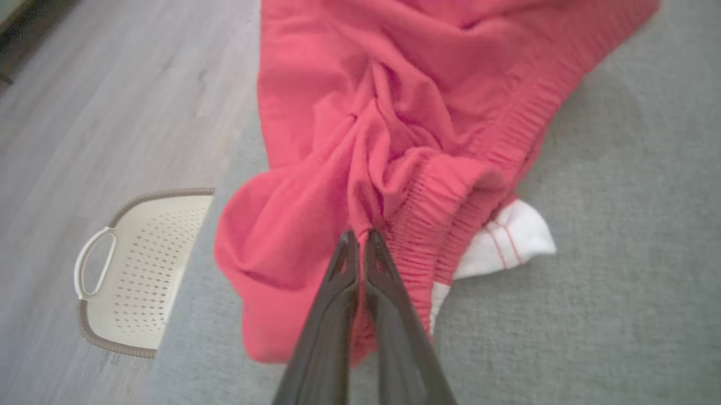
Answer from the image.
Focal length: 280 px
> Along the viewing direction, how far away is the spot at pixel <155, 152>? Answer in cm. Number only.
75.5
> Could you estimate how far the spot at pixel <138, 381> is from the camera? Answer in cm. Number only.
52.0
> Work out how far the spot at pixel <572, 323> is from the camera's viewpoint. Answer in cm. Number only.
9.7
> Tell me the distance from the viewpoint to the spot at pixel <108, 286>. Answer in cm. Number only.
43.3
> how far away is the spot at pixel <562, 88> from the camera in this shot
Answer in cm. Number only.
11.1
